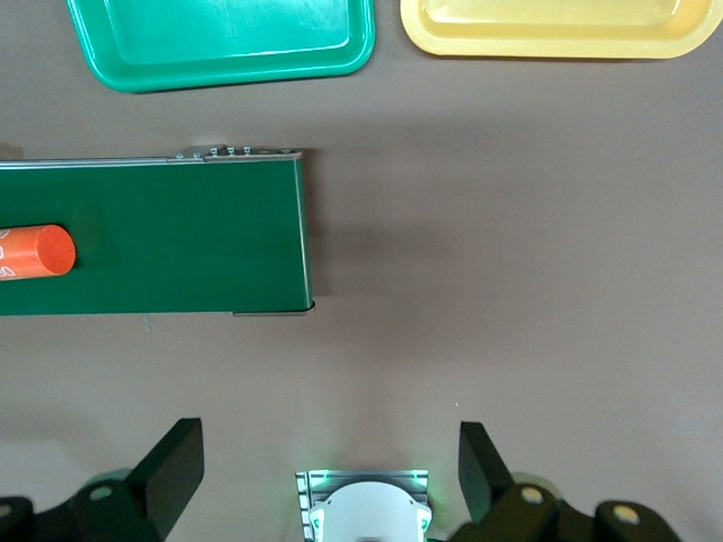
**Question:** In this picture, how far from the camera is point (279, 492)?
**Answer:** 0.67 metres

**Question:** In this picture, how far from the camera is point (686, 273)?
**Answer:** 0.49 metres

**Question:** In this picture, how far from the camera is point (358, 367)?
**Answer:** 0.56 metres

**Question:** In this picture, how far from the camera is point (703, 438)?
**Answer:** 0.60 metres

